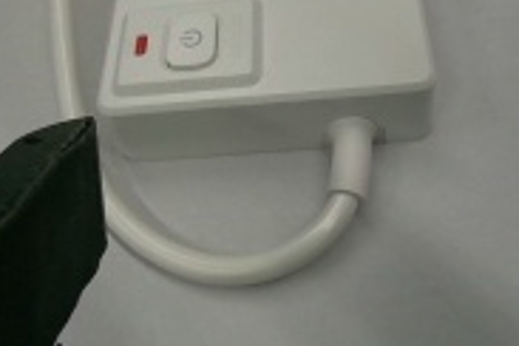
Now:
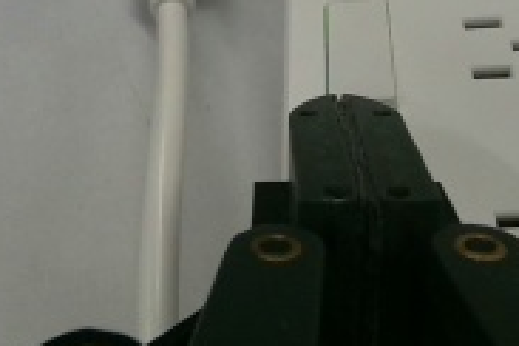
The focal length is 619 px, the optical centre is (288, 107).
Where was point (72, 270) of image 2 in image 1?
out of view
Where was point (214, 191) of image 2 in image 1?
out of view
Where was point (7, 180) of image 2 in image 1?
out of view
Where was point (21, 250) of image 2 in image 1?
out of view
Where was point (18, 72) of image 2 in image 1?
out of view
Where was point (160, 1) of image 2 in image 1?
out of view
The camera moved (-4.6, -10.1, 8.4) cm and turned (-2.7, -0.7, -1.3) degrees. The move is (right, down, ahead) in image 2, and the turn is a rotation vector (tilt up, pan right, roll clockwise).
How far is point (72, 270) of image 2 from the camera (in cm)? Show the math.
Match in image 1: out of view, so can't triangulate
Estimated depth ≈ 14.0 cm
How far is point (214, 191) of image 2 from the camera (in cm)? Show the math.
Match in image 1: out of view, so can't triangulate
Estimated depth ≈ 14.6 cm
